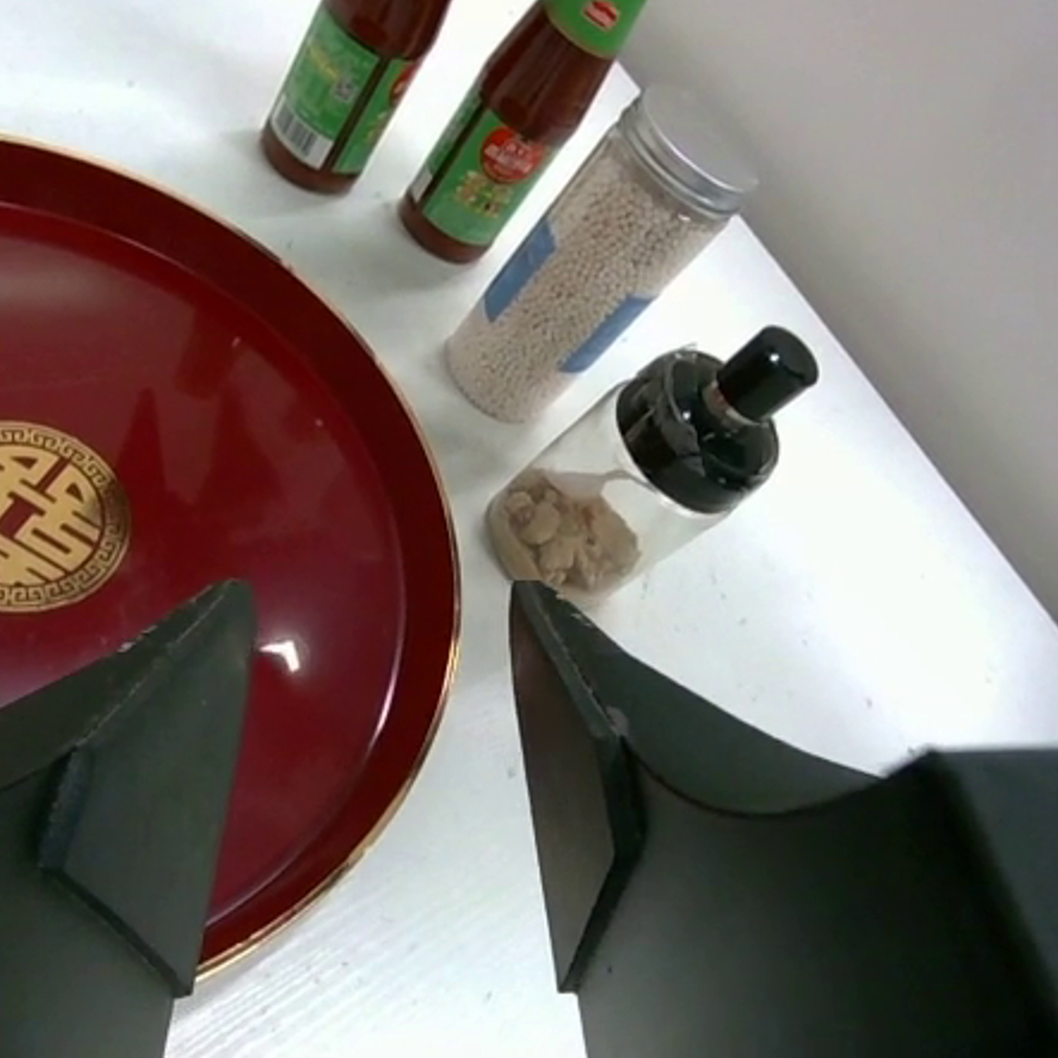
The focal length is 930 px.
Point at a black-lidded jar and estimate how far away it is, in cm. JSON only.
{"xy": [667, 454], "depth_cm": 32.1}
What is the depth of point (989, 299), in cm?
62.6
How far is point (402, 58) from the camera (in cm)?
40.7
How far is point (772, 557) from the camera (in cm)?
48.6
